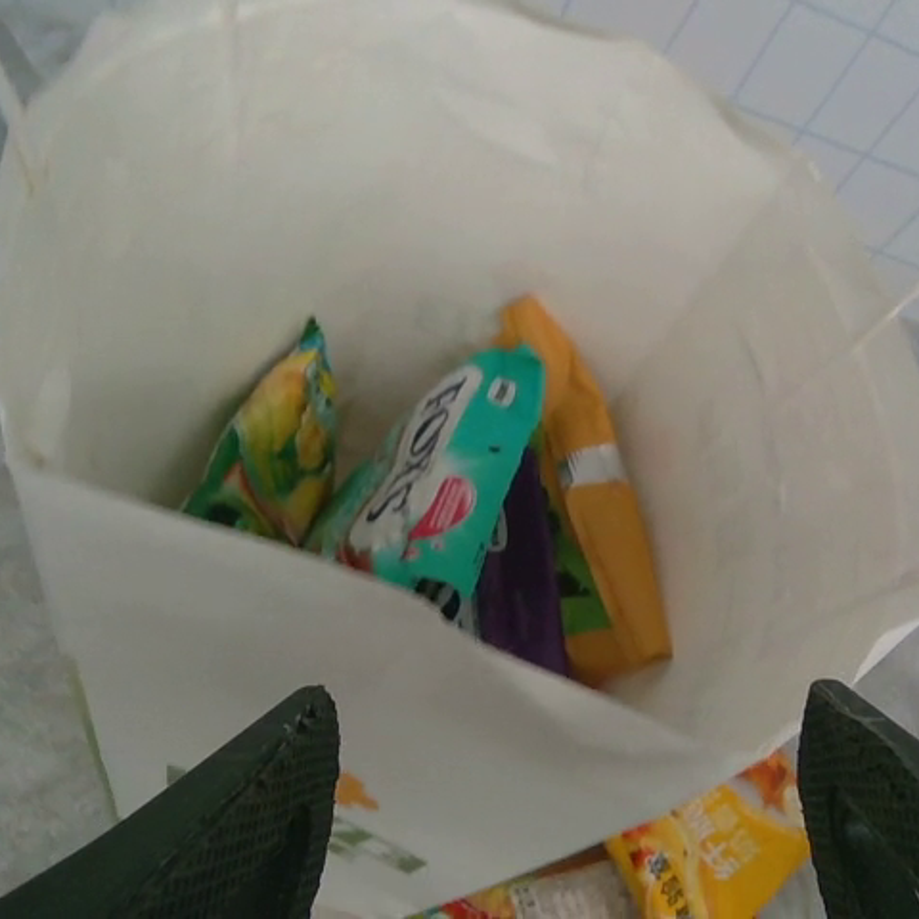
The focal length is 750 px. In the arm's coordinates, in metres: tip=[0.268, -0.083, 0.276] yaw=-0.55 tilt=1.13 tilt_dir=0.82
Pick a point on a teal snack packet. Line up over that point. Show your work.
Teal snack packet: at (410, 521)
Spot straight below the gripper: (385, 848)
Error right in the image ≈ -0.006 m (as if seen from straight overhead; perspective puts the point's pixel right of the landing spot)
Error up in the image ≈ 0.086 m
Image right, in the arm's axes = (cos(yaw), sin(yaw)) = (cos(-0.55), sin(-0.55)) = (0.853, -0.523)
Image up, in the arm's axes = (-sin(yaw), cos(yaw)) = (0.523, 0.853)
Move = error right * image right + error up * image up = -0.006 * (0.853, -0.523) + 0.086 * (0.523, 0.853) = (0.040, 0.076) m
Goal = tip + move = (0.268, -0.083) + (0.040, 0.076) = (0.308, -0.007) m
Distance to move = sqrt(0.040^2 + 0.076^2) = 0.086 m
Already lined up (within 0.02 m)? 0.086 >= 0.02, so no
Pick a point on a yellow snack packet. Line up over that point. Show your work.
Yellow snack packet: at (613, 640)
Spot straight below the gripper: (385, 848)
Error right in the image ≈ 0.068 m
Error up in the image ≈ 0.067 m
Image right, in the arm's axes = (cos(yaw), sin(yaw)) = (cos(-0.55), sin(-0.55)) = (0.853, -0.523)
Image up, in the arm's axes = (-sin(yaw), cos(yaw)) = (0.523, 0.853)
Move = error right * image right + error up * image up = 0.068 * (0.853, -0.523) + 0.067 * (0.523, 0.853) = (0.093, 0.022) m
Goal = tip + move = (0.268, -0.083) + (0.093, 0.022) = (0.361, -0.061) m
Distance to move = sqrt(0.093^2 + 0.022^2) = 0.096 m
Already lined up (within 0.02 m)? 0.096 >= 0.02, so no
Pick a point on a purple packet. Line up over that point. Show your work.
Purple packet: at (515, 588)
Spot straight below the gripper: (385, 848)
Error right in the image ≈ 0.040 m
Error up in the image ≈ 0.088 m
Image right, in the arm's axes = (cos(yaw), sin(yaw)) = (cos(-0.55), sin(-0.55)) = (0.853, -0.523)
Image up, in the arm's axes = (-sin(yaw), cos(yaw)) = (0.523, 0.853)
Move = error right * image right + error up * image up = 0.040 * (0.853, -0.523) + 0.088 * (0.523, 0.853) = (0.080, 0.054) m
Goal = tip + move = (0.268, -0.083) + (0.080, 0.054) = (0.348, -0.029) m
Distance to move = sqrt(0.080^2 + 0.054^2) = 0.097 m
Already lined up (within 0.02 m)? 0.097 >= 0.02, so no
